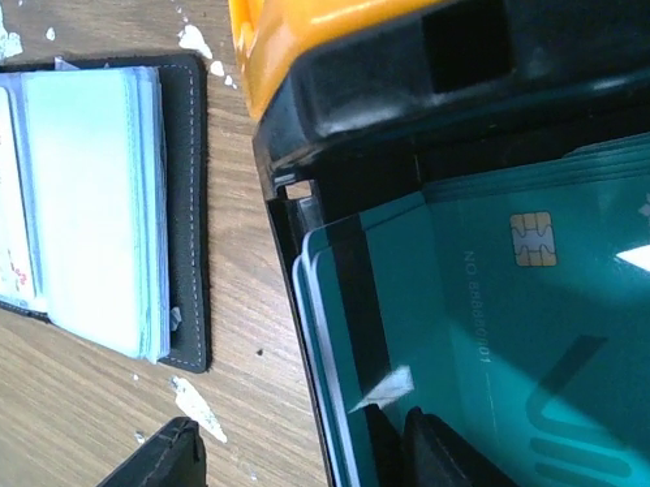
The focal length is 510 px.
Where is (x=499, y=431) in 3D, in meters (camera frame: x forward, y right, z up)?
(0.111, 0.038, -0.041)

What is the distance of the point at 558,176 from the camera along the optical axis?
0.309ft

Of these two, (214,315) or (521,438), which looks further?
(214,315)

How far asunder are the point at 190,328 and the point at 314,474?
0.209 feet

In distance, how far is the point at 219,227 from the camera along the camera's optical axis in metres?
0.163

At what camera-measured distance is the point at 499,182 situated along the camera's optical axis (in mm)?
100

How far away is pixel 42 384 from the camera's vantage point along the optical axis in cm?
23.0

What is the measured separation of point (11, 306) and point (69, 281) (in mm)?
58

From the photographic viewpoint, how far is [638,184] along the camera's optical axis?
8.8 cm

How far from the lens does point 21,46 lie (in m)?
0.191

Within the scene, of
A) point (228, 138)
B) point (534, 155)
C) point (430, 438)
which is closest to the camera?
point (430, 438)

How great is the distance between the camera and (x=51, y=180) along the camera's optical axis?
18.0 cm

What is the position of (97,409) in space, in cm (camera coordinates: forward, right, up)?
(21.3, -9.9, -7.2)

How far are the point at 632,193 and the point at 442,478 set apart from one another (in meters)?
0.057

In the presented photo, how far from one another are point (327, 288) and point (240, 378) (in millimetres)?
100

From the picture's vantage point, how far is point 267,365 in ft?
0.538

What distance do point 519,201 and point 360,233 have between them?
3.3 centimetres

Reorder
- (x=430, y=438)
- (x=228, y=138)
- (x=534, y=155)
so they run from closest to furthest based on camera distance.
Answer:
1. (x=430, y=438)
2. (x=534, y=155)
3. (x=228, y=138)

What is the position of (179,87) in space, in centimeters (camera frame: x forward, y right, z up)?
(15.4, -4.4, 4.7)

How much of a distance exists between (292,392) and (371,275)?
0.082 meters

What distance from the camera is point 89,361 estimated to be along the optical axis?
0.209 m

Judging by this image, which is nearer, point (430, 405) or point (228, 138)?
point (430, 405)
